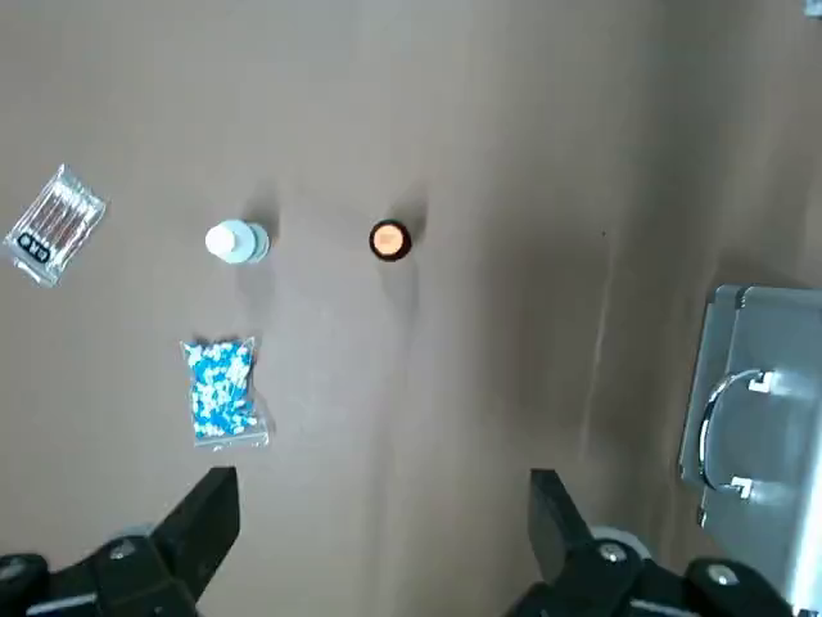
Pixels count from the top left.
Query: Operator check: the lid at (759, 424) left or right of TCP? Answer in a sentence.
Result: The answer is right.
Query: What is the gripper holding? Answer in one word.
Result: Nothing
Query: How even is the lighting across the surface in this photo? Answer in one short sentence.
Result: The lighting is uneven, with soft shadows and darker patches toward the right.
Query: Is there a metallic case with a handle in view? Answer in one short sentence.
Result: Yes, a silvery case with a shiny handle is at the right edge.
